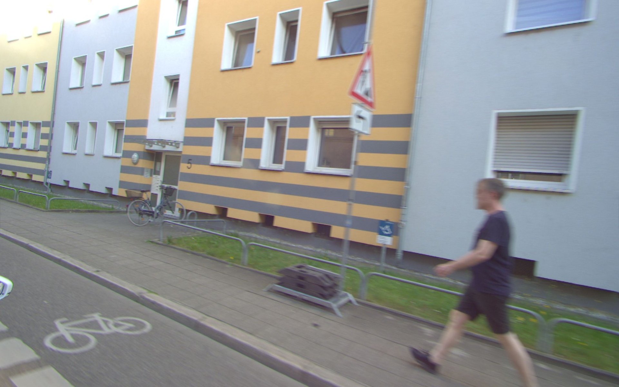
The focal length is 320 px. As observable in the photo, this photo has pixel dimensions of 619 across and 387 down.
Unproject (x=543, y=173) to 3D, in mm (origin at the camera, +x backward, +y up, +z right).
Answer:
(-5733, 501, 4183)

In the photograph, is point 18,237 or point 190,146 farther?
point 190,146

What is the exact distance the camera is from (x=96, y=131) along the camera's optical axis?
12965 millimetres

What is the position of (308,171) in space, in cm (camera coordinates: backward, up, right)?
(-790, 74, -7)

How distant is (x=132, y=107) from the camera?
11.8 m

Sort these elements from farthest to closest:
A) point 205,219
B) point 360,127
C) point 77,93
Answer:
point 77,93 > point 205,219 > point 360,127

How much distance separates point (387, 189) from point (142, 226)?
670 centimetres

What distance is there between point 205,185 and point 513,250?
874 centimetres

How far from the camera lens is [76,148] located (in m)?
13.6

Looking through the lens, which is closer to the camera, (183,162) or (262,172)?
(262,172)

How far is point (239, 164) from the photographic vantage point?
31.3ft

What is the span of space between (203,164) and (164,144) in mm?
1737

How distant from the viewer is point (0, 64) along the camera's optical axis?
17444mm

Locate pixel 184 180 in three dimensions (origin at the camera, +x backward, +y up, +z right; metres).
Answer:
(-10.18, 0.68, -4.06)

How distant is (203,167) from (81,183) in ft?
23.7

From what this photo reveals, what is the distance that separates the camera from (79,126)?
13596mm

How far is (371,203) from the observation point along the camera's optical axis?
7115 mm

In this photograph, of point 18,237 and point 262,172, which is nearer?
point 18,237

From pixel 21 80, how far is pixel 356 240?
19.7m

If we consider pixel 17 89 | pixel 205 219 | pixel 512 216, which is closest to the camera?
pixel 512 216

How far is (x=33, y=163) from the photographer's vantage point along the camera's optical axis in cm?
1551

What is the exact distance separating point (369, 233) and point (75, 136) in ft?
48.3

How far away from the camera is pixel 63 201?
11392 mm
